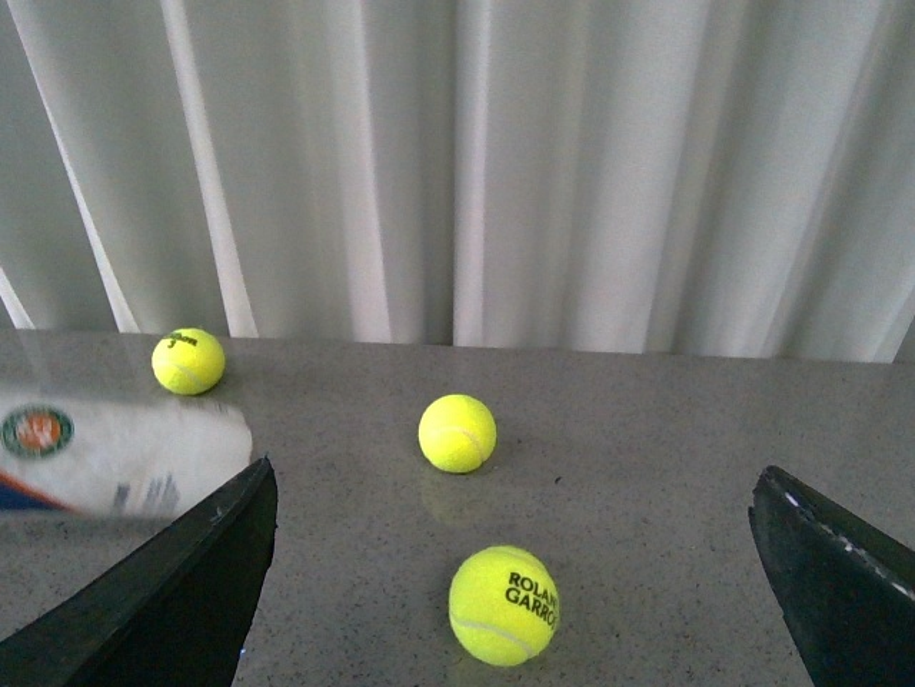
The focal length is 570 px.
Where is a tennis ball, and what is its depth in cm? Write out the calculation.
Pixel: (503, 600)
Edge pixels: (455, 634), (549, 578)
Size in pixels = sqrt((549 - 455)^2 + (634 - 578)^2) = 109 px
True size ≈ 6.6 cm
Distance = focal length * true size / size in pixels = 570 * 6.6 / 109 = 34.5 cm
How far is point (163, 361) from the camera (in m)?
0.571
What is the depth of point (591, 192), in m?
0.625
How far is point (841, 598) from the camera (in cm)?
7.8
